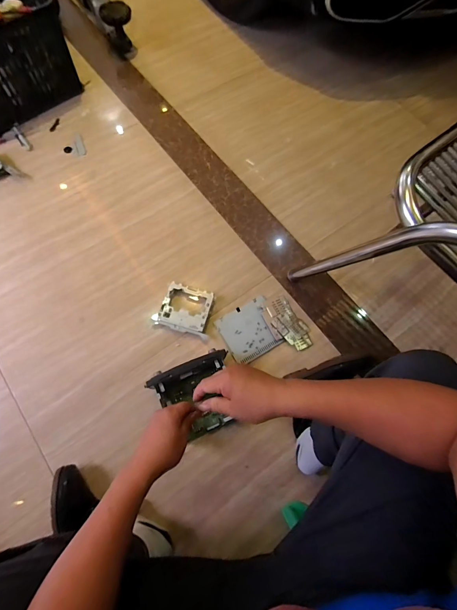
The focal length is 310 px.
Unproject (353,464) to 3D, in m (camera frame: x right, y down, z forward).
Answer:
(0.180, 0.231, 0.445)

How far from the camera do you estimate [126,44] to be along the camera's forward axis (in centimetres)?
134.4

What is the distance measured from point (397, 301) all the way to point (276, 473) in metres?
0.67

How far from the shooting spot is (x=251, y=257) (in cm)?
102.4

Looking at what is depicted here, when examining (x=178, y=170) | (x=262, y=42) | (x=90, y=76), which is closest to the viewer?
(x=178, y=170)

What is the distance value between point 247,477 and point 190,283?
0.57 m

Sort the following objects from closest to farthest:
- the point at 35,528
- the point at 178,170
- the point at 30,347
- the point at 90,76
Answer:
the point at 35,528 → the point at 30,347 → the point at 178,170 → the point at 90,76

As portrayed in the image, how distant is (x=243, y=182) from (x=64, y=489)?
1.06 meters

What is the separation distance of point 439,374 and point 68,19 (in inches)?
81.69

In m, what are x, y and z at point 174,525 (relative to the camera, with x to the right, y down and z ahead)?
(-0.131, 0.535, 0.742)

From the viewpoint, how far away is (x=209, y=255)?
0.99 m

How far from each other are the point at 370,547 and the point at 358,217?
2.973ft

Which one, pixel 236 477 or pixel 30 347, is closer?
pixel 236 477

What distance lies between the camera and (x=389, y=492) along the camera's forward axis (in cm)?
40.6

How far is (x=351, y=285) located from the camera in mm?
1016

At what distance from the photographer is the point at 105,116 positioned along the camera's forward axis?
1.21m

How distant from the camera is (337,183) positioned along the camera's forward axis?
1144mm

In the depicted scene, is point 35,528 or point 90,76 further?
point 90,76

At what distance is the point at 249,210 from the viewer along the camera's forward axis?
42.97 inches

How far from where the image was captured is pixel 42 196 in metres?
1.06

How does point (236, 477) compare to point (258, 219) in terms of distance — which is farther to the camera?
point (258, 219)

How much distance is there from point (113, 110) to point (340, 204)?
0.95 metres

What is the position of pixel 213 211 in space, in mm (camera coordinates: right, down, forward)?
(-52, -320, 1053)
